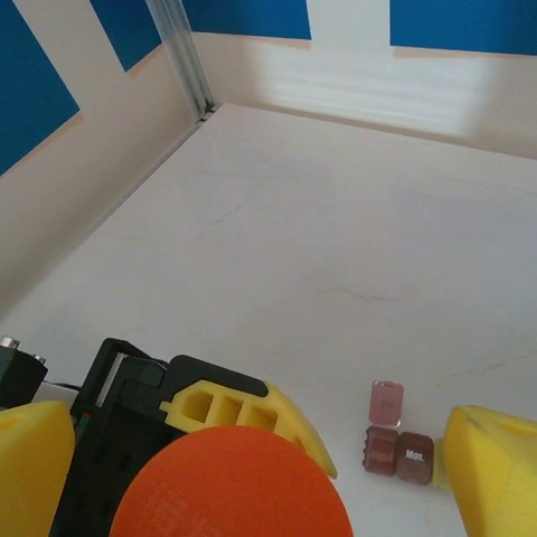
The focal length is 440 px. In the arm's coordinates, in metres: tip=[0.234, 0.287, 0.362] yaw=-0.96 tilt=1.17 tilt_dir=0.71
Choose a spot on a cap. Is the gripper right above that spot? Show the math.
Cap: pixel (232, 487)
Spot straight below the gripper: (260, 428)
Error right in the picture ≈ -0.007 m
Error up in the picture ≈ -0.011 m
Picture right, in the arm's axes = (cos(yaw), sin(yaw)) = (cos(-0.96), sin(-0.96)) = (0.574, -0.819)
Picture up, in the arm's axes = (-sin(yaw), cos(yaw)) = (0.819, 0.574)
Move = error right × picture right + error up × picture up = -0.007 × (0.574, -0.819) + (-0.011) × (0.819, 0.574) = (-0.013, -0.001) m
New position = tip + move = (0.234, 0.287) + (-0.013, -0.001) = (0.221, 0.286) m
Length of the move = √((-0.013)² + (-0.001)²) = 0.013 m
Lined up (within 0.02 m)? 0.013 < 0.02, so yes
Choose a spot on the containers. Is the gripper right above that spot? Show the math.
Containers: pixel (397, 452)
Spot straight below the gripper: (260, 428)
Error right in the picture ≈ 0.048 m
Error up in the picture ≈ 0.087 m, ignoring height (the point only appears below the landing spot because of the viewpoint)
Picture right, in the arm's axes = (cos(yaw), sin(yaw)) = (cos(-0.96), sin(-0.96)) = (0.574, -0.819)
Picture up, in the arm's axes = (-sin(yaw), cos(yaw)) = (0.819, 0.574)
Move = error right × picture right + error up × picture up = 0.048 × (0.574, -0.819) + 0.087 × (0.819, 0.574) = (0.099, 0.011) m
New position = tip + move = (0.234, 0.287) + (0.099, 0.011) = (0.333, 0.298) m
Length of the move = √(0.099² + 0.011²) = 0.100 m
Lined up (within 0.02 m)? 0.100 ≥ 0.02, so no
